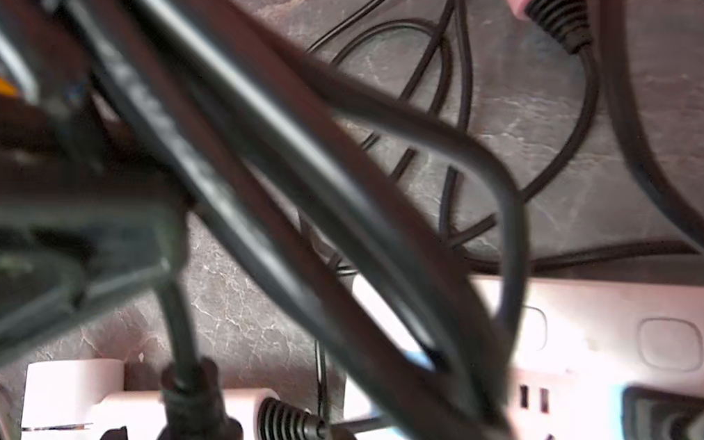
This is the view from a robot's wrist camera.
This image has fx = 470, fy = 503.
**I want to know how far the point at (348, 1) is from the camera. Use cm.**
32.1

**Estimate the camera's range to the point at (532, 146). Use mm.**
253

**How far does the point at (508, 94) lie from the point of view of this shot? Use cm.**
26.3

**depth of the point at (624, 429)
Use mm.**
189

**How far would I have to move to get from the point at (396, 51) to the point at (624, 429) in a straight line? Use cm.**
20.3

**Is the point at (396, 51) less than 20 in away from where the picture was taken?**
Yes.

